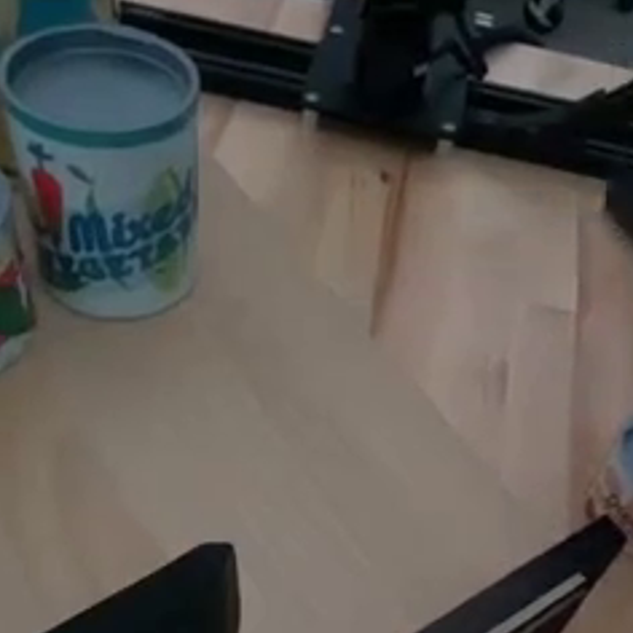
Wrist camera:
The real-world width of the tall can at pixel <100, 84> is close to 56 mm.
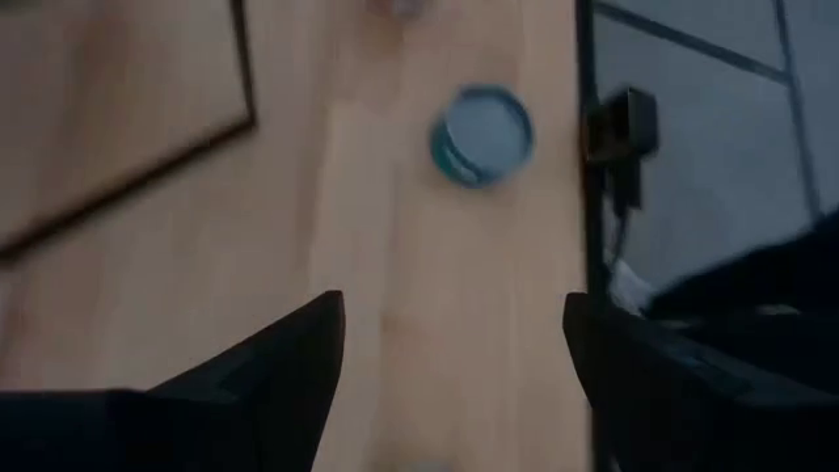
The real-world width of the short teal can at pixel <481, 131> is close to 69 mm.
